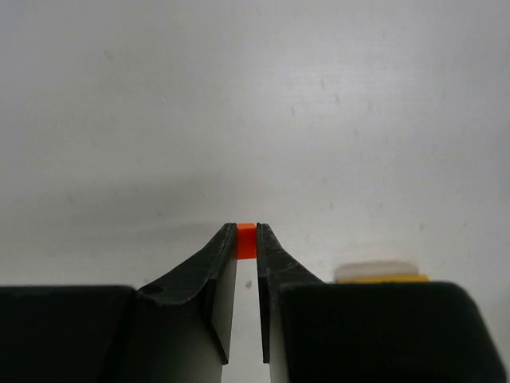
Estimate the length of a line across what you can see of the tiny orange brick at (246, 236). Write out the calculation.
Real size ~ 1.7 cm
Opposite edges: (246, 223), (246, 259)
Size in the image = 259 - 223 = 36 px
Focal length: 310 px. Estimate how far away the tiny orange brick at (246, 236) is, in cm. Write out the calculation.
Distance = focal length * real size / size in the image = 310 * 1.7 / 36 = 14.6 cm
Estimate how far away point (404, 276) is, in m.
0.222
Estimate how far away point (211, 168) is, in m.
0.203
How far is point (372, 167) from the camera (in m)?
0.209
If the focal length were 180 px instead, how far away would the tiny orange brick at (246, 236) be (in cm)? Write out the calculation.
Distance = focal length * real size / size in the image = 180 * 1.7 / 36 = 8.5 cm
